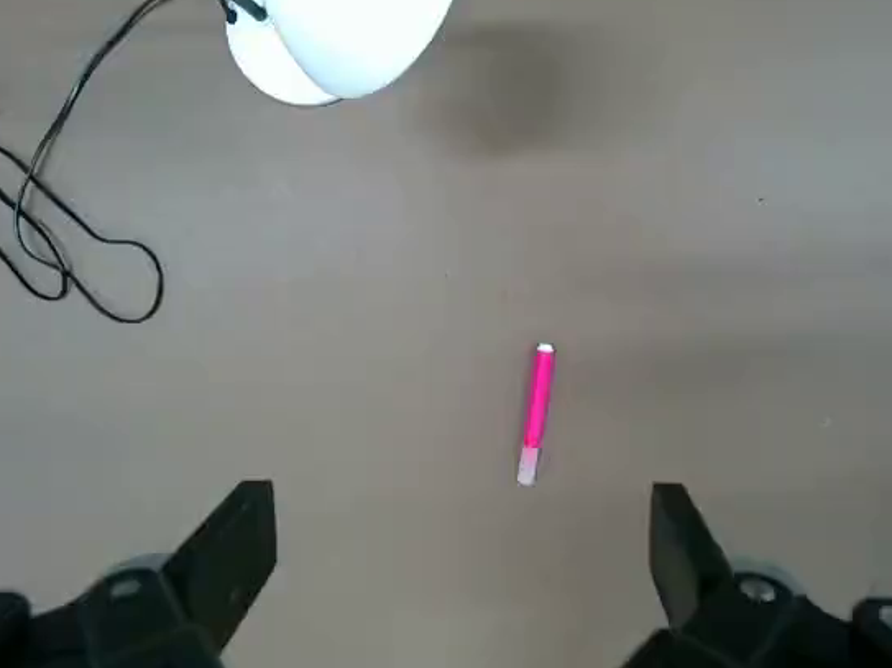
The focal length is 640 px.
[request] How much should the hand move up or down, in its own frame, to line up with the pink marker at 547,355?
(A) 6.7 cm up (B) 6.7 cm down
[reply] (B) 6.7 cm down
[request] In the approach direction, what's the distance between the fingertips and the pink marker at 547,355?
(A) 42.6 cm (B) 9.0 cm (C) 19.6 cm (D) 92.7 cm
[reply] (A) 42.6 cm
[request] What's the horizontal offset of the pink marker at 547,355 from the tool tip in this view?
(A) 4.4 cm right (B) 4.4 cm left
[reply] (A) 4.4 cm right
